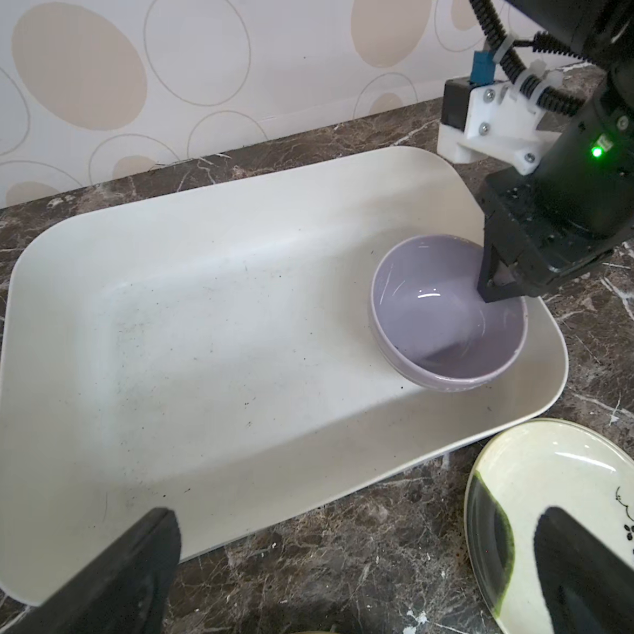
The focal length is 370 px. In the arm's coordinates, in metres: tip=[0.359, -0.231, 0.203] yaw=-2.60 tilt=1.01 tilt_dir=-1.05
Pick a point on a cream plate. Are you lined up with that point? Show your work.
Cream plate: at (549, 464)
Going straight down, the gripper lands at: (344, 550)
Error right in the image ≈ 0.157 m
Error up in the image ≈ 0.051 m
Image right, in the arm's axes = (cos(yaw), sin(yaw)) = (cos(-2.60), sin(-2.60)) = (-0.857, -0.516)
Image up, in the arm's axes = (-sin(yaw), cos(yaw)) = (0.516, -0.857)
Move = error right · image right + error up · image up = 0.157 · (-0.857, -0.516) + 0.051 · (0.516, -0.857) = (-0.108, -0.125) m
New position = tip + move = (0.359, -0.231) + (-0.108, -0.125) = (0.251, -0.356) m
Length of the move = √((-0.108)² + (-0.125)²) = 0.165 m
Lined up (within 0.02 m)? 0.165 ≥ 0.02, so no
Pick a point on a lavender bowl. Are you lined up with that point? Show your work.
Lavender bowl: at (451, 340)
Going straight down, the gripper lands at: (344, 550)
Error right in the image ≈ 0.087 m
Error up in the image ≈ 0.138 m
Image right, in the arm's axes = (cos(yaw), sin(yaw)) = (cos(-2.60), sin(-2.60)) = (-0.857, -0.516)
Image up, in the arm's axes = (-sin(yaw), cos(yaw)) = (0.516, -0.857)
Move = error right · image right + error up · image up = 0.087 · (-0.857, -0.516) + 0.138 · (0.516, -0.857) = (-0.003, -0.163) m
New position = tip + move = (0.359, -0.231) + (-0.003, -0.163) = (0.356, -0.394) m
Length of the move = √((-0.003)² + (-0.163)²) = 0.163 m
Lined up (within 0.02 m)? 0.163 ≥ 0.02, so no
